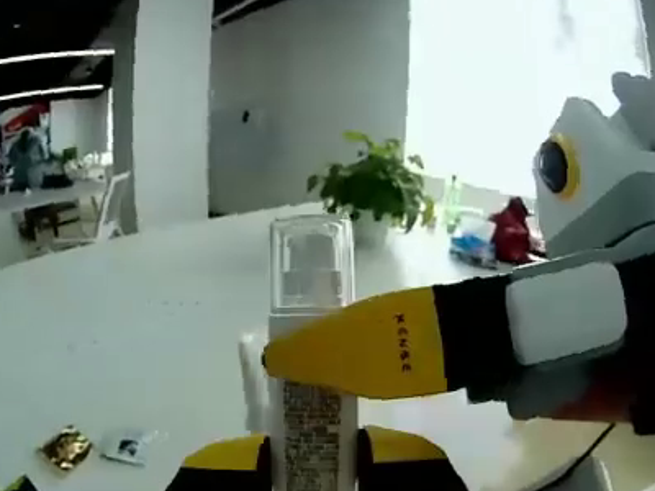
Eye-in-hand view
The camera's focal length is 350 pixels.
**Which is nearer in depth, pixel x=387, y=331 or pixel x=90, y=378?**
pixel x=387, y=331

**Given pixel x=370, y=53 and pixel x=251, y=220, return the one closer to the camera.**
pixel x=251, y=220

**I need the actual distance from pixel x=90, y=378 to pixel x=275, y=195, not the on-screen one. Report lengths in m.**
approximately 3.06 metres

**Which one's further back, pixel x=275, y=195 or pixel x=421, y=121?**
pixel x=275, y=195

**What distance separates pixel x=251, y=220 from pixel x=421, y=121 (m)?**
approximately 1.72 metres

